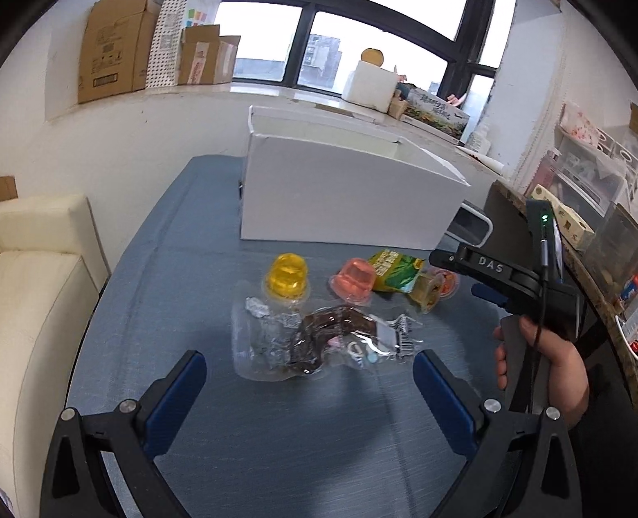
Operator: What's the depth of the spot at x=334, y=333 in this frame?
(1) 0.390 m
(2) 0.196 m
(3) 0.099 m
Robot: (2)
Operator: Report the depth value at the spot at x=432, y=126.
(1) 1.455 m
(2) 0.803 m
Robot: (2)
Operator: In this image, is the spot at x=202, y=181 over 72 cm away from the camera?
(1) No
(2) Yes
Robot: (1)
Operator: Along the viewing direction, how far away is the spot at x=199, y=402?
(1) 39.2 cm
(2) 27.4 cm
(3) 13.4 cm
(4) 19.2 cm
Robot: (3)
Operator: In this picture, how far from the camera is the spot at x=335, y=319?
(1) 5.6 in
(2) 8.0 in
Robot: (2)
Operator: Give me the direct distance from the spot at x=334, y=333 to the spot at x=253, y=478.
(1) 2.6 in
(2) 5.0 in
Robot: (2)
